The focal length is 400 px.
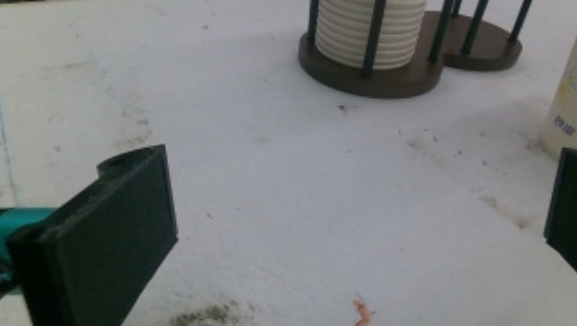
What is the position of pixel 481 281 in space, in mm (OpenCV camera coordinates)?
(75, 46, 147)

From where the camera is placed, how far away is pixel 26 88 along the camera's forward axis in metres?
0.238

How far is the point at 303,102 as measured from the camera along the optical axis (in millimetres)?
243

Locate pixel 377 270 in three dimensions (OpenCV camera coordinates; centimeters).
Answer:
(3.4, 4.1, 15.0)

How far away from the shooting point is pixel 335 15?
0.251m

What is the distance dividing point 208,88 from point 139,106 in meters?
0.043

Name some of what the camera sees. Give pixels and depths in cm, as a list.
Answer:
- orange scrap (363,312): 13.6 cm

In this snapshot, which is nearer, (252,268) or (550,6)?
(252,268)

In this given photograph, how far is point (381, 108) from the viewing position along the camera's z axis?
24.4 centimetres

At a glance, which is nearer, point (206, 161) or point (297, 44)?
point (206, 161)

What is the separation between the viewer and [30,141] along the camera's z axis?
0.201 meters

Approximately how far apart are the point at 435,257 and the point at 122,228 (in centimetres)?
12.5

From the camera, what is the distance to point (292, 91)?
254 mm

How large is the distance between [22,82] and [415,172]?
0.230m

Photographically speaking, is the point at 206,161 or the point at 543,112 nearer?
the point at 206,161

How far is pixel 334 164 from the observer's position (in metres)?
0.198

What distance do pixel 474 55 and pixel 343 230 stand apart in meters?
0.212

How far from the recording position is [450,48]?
30.4cm
